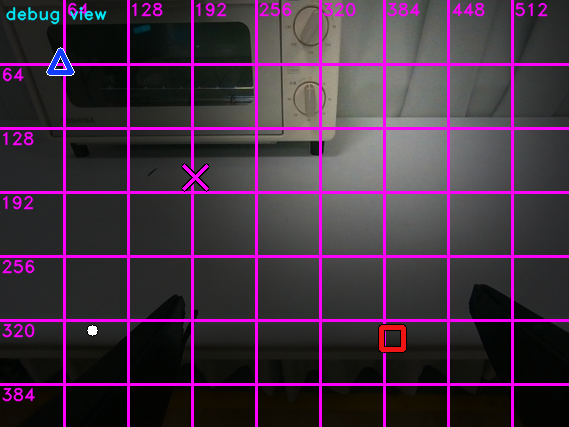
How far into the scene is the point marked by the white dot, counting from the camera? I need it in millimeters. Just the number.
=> 265
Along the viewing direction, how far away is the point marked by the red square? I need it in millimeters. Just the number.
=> 262
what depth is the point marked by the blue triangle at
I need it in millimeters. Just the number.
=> 425
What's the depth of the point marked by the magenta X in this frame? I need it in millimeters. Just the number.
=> 462
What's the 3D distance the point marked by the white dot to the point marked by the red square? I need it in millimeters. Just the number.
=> 225
